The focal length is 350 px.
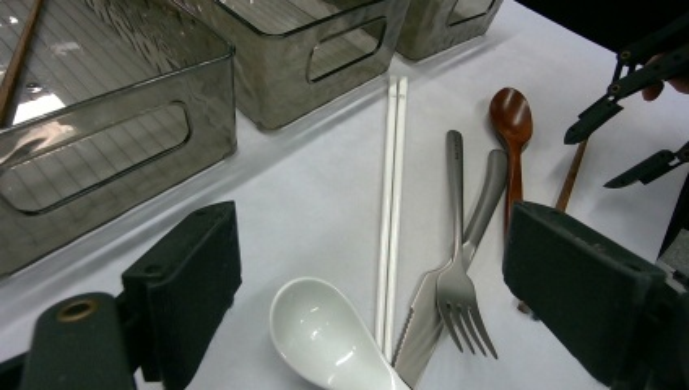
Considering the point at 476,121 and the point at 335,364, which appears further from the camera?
the point at 476,121

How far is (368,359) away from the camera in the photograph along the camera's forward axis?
0.169 meters

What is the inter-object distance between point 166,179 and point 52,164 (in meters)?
0.069

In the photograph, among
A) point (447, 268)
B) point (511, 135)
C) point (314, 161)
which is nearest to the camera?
point (447, 268)

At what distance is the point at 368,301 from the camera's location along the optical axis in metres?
0.196

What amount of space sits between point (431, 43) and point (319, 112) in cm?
14.6

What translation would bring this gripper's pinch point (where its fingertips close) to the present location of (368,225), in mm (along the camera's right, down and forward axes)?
(6, 12, 114)

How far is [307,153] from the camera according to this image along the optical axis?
0.831 ft

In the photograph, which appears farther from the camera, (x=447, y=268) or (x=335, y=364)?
(x=447, y=268)

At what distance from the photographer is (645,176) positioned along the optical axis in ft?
0.788

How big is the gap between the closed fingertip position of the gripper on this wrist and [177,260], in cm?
6.2

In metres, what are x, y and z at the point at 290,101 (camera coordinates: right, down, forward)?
(-0.038, -0.066, 0.247)

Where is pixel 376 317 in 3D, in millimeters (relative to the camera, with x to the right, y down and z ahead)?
(17, 66, 191)

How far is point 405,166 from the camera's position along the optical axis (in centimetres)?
26.4

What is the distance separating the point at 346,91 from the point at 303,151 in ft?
0.266

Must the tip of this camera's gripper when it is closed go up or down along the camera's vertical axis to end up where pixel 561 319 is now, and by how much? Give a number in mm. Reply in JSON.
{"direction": "down", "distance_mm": 20}

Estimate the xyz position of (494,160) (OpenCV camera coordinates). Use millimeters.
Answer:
(119, -28, 279)

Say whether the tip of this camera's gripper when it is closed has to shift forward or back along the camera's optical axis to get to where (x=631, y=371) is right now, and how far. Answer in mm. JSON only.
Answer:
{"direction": "back", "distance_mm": 49}

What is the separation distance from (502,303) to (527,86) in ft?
0.835

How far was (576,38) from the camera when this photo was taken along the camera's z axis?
466 millimetres

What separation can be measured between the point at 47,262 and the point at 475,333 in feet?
0.729

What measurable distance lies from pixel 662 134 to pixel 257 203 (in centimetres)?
41.3

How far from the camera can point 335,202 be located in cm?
23.3

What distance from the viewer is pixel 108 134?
228 mm

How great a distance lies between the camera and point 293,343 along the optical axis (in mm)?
164

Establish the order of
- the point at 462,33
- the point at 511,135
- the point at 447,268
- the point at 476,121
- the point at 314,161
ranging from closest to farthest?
the point at 447,268
the point at 314,161
the point at 511,135
the point at 476,121
the point at 462,33

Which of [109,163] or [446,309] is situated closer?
[446,309]
